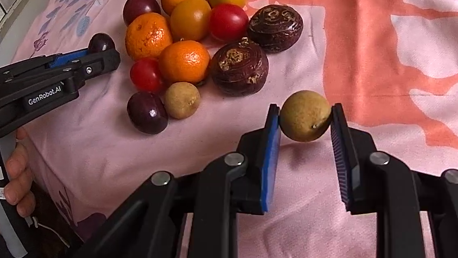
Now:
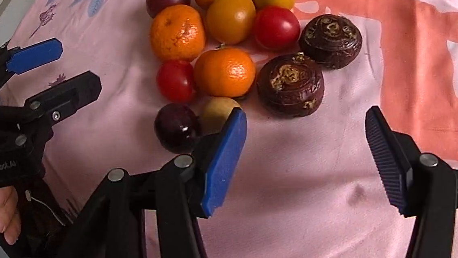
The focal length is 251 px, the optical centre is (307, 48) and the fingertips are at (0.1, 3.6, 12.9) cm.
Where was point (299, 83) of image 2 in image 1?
[243, 62]
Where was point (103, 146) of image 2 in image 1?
[88, 138]
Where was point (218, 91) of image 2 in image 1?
[176, 76]
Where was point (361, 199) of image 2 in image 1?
[303, 163]
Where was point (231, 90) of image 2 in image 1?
[187, 74]
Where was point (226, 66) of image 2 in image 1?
[181, 53]
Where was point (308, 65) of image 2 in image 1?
[251, 47]
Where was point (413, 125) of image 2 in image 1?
[356, 94]
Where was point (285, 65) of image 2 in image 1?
[231, 49]
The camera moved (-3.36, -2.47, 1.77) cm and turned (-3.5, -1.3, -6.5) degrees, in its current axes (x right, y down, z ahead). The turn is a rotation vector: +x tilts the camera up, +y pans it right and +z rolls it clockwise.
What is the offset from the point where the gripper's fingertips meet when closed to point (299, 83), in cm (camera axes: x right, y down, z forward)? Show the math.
Match in image 1: (243, 62)
Lens distortion: small
Corrected for the turn = (243, 62) rotated by (3.5, 1.3, 6.5) degrees = (249, 40)
Disparity in x = 249 − 299 = -50 px
Pixels from centre = 249 − 307 = -58 px
Depth = (focal length × move right − pixels from centre × move ahead) / disparity = (251 × (-3.36) − (-58) × 1.77) / (-50) = (-843.36 − (-102.66)) / (-50) = -740.7 / (-50) = 14.8 cm
Right of the camera = (x − centre x) × depth / focal length = (299 − 307) × 14.8 / 251 = -0.5 cm
Down from the camera = (y − centre y) × depth / focal length = (83 − 48) × 14.8 / 251 = 2.1 cm
From the fingertips = (right, down, depth) − fingertips = (-0.5, 2.1, 14.8) − (0.1, 3.6, 12.9) = (-0.6, -1.5, 1.9) cm
Is that point where the fingertips would close? no
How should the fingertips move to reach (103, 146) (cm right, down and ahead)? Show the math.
Match in image 1: (88, 138)
Lens distortion: too large to triangulate
Depth ≈ 12.5 cm
Right of the camera ≈ -14.7 cm
Down from the camera ≈ 7.0 cm
From the fingertips = (right, down, depth) − fingertips = (-14.7, 7.0, 12.5) − (0.1, 3.6, 12.9) = (-14.8, 3.4, -0.4) cm
Is that point where the fingertips would close? no
